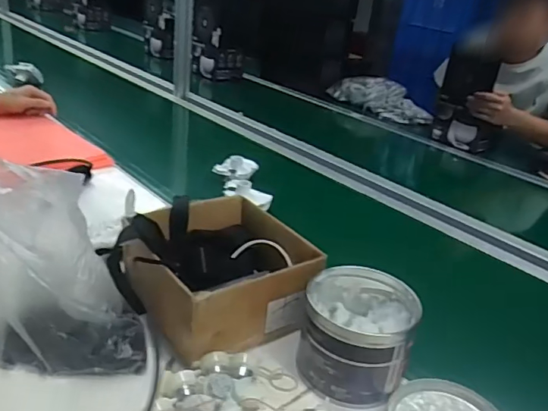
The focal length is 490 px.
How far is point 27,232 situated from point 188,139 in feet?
3.787

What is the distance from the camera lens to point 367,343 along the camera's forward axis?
20.38 inches

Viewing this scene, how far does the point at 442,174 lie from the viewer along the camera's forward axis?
4.687 feet

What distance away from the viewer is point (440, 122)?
1412 mm

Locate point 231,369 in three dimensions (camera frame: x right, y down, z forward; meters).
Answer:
(-0.046, 0.180, 0.538)

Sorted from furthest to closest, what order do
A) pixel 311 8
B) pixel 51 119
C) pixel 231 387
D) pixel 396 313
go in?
1. pixel 311 8
2. pixel 51 119
3. pixel 396 313
4. pixel 231 387

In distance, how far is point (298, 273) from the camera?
0.568m

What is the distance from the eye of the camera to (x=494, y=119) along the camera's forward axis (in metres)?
1.282

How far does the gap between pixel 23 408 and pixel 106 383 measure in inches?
3.06

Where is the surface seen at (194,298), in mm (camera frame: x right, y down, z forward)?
(-82, 96, 510)

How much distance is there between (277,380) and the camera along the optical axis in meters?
0.551

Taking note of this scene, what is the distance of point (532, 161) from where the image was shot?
130.6 cm

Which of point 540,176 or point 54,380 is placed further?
point 540,176

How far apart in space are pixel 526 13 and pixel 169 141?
1.152 metres

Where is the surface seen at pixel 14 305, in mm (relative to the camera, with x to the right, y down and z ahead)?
(-272, 105, 524)

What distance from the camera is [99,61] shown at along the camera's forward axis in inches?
85.36

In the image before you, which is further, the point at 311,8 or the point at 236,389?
the point at 311,8

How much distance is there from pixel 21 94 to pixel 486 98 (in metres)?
1.155

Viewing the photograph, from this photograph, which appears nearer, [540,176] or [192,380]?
[192,380]

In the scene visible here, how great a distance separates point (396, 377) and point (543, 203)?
111.9 centimetres

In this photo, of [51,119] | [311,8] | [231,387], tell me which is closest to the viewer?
[231,387]

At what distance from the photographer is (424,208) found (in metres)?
1.076

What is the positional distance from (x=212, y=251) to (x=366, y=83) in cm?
117.8
